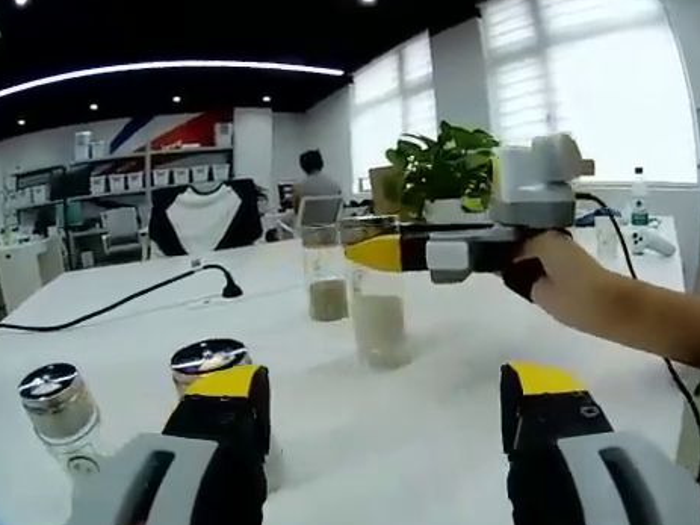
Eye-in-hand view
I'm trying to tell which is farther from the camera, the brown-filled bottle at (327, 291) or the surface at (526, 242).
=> the brown-filled bottle at (327, 291)
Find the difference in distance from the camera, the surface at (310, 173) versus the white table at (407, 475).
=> 261 cm
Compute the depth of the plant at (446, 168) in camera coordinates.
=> 83 cm
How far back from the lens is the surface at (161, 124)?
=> 424 cm
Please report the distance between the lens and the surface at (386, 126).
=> 358 cm
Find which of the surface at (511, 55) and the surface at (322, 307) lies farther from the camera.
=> the surface at (511, 55)
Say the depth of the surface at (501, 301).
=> 41 cm
